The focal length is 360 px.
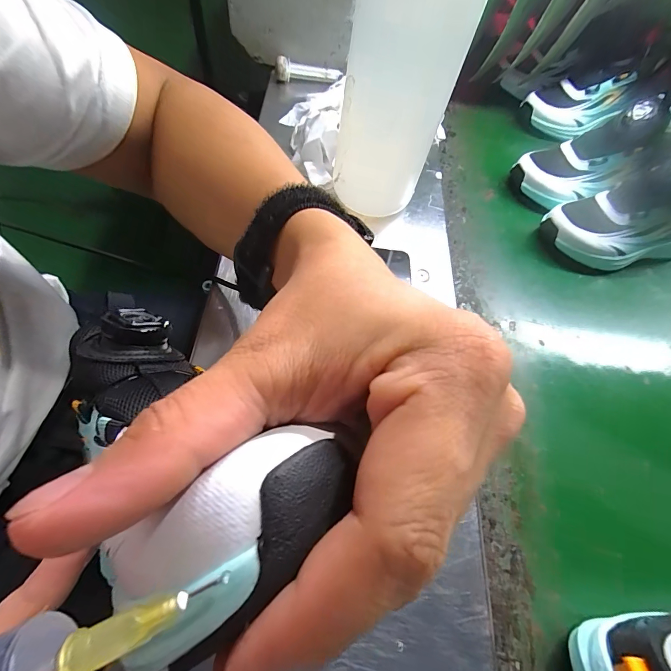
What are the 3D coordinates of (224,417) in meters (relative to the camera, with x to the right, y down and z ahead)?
(-0.023, 0.017, 0.075)

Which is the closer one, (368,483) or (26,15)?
(368,483)

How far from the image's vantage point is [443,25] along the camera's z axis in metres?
0.246

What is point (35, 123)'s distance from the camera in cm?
18.4

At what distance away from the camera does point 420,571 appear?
0.198ft

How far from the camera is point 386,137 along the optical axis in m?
0.406

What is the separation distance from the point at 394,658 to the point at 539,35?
0.724m

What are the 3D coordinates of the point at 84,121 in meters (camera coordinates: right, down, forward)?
(-0.138, -0.118, 0.198)

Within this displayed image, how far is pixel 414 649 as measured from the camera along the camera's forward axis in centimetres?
22.7

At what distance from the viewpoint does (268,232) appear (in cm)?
15.0

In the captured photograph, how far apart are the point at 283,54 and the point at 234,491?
594 mm

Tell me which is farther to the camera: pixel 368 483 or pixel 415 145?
pixel 415 145

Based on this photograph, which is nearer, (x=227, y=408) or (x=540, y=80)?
(x=227, y=408)

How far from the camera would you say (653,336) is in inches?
27.81

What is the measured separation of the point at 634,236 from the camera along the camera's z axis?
0.411 m

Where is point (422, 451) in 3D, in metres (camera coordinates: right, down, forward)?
(0.016, 0.021, 0.065)

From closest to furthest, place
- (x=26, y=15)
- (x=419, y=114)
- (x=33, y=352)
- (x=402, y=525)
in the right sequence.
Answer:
1. (x=402, y=525)
2. (x=26, y=15)
3. (x=33, y=352)
4. (x=419, y=114)

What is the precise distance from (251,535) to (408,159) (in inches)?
17.62

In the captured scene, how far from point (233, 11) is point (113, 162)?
376 mm

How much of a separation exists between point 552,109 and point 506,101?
0.079 m

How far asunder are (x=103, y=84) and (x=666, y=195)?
0.528 metres

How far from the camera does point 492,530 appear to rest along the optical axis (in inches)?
11.26

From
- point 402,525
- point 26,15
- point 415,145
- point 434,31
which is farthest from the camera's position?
point 415,145
